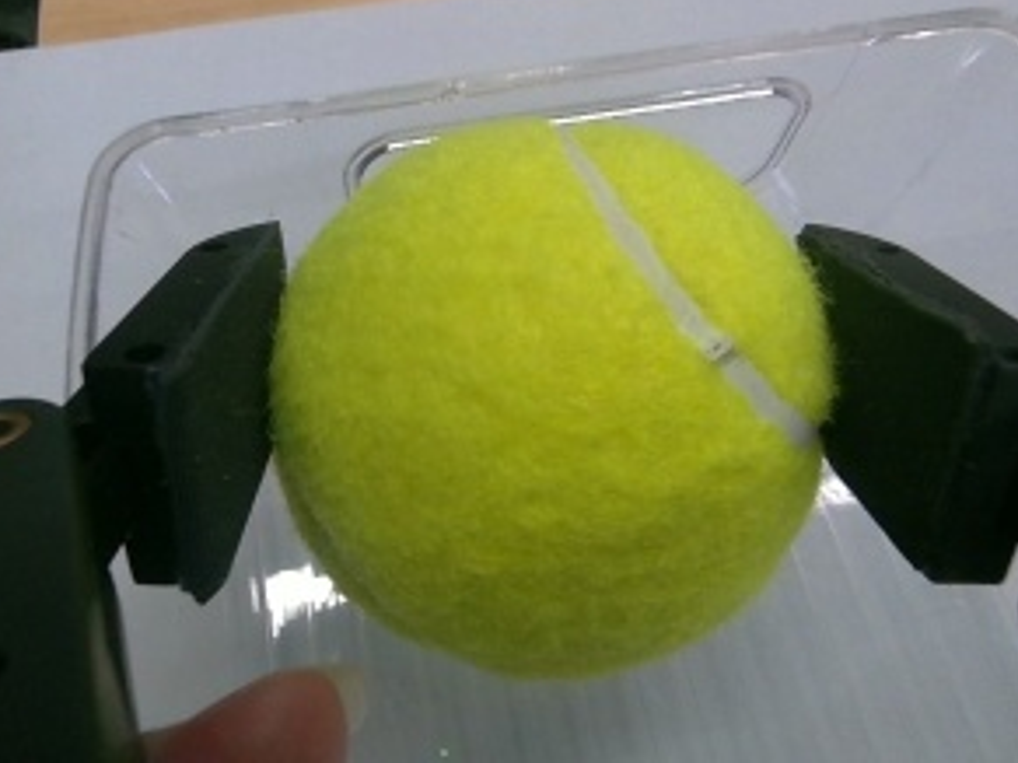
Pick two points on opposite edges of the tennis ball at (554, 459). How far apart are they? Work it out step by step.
Real span: about 5.3 cm
Endpoints: (554, 124), (554, 677)
Apparent span = 677 - 124 = 553 px
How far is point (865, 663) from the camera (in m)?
0.150
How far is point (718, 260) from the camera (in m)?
0.065
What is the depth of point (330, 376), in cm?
6.7
